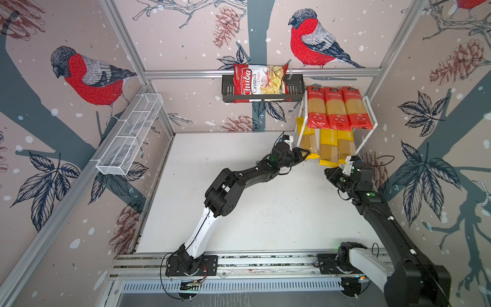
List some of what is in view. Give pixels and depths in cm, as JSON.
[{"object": "red cassava chips bag", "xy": [267, 79], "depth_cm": 88.8}]
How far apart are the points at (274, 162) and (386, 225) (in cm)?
41.6
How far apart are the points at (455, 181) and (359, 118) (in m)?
0.362
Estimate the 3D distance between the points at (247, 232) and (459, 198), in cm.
75.2
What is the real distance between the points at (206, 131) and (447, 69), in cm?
117.5
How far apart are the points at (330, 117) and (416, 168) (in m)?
0.403
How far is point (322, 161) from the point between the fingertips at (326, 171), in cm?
4.5
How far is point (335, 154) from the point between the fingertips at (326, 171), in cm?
10.4
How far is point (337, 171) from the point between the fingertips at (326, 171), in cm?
11.0
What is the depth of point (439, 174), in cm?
66.6
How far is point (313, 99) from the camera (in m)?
0.869
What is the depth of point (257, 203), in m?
0.924
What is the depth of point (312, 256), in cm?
77.6
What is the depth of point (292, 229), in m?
0.843
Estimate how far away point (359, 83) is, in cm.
100.4
